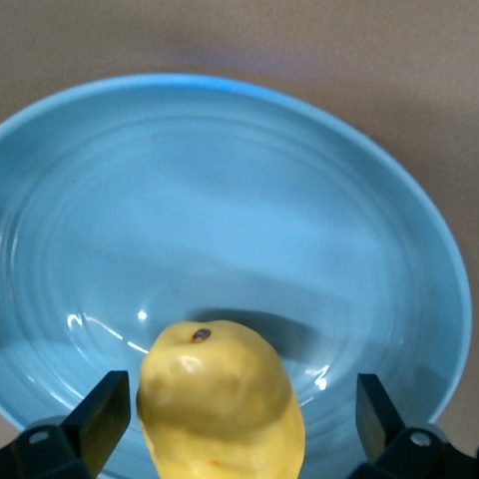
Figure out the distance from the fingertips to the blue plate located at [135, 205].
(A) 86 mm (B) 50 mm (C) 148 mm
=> (A)
